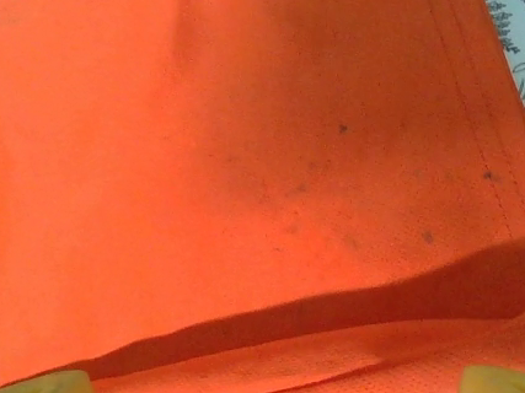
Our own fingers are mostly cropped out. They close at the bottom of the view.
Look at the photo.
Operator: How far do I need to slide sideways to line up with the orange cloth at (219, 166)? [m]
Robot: 0.021 meters to the left
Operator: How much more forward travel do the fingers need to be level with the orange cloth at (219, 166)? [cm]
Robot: approximately 11.3 centimeters
